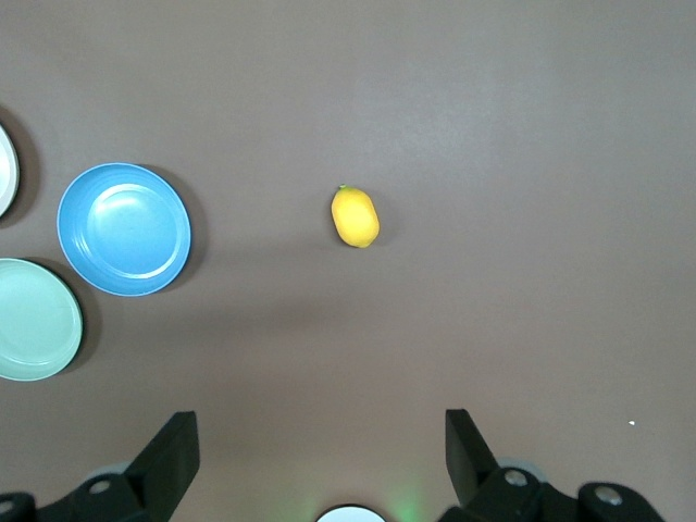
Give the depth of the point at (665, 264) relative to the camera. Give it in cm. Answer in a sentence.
From where the picture was taken, the point at (665, 264) is about 62.9 centimetres away.

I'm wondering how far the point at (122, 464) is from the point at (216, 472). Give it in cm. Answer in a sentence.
The point at (216, 472) and the point at (122, 464) are 16.5 centimetres apart.

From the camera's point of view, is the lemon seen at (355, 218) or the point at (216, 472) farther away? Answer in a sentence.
Of the two, the point at (216, 472) and the lemon seen at (355, 218), the farther is the point at (216, 472).

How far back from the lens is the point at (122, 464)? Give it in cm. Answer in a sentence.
The camera sees the point at (122, 464) at a depth of 72.3 centimetres.

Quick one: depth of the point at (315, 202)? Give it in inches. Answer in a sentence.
From the viewpoint of this photo, the point at (315, 202) is 24.7 inches away.

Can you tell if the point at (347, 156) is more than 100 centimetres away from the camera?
no

